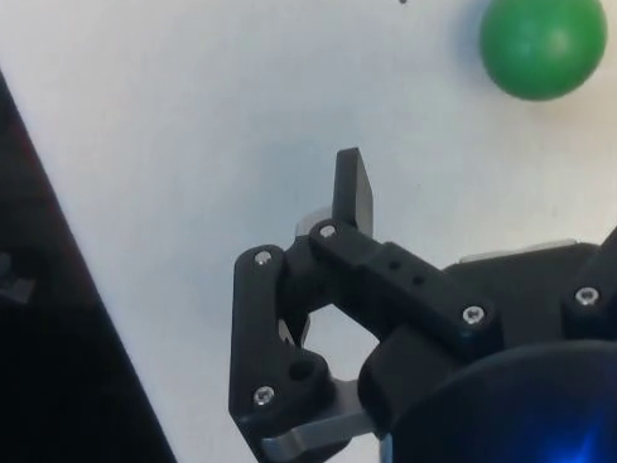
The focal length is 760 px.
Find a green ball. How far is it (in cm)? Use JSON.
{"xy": [544, 25], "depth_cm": 25.1}
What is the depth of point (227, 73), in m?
0.315
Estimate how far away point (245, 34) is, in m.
0.303
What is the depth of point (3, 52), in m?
0.317
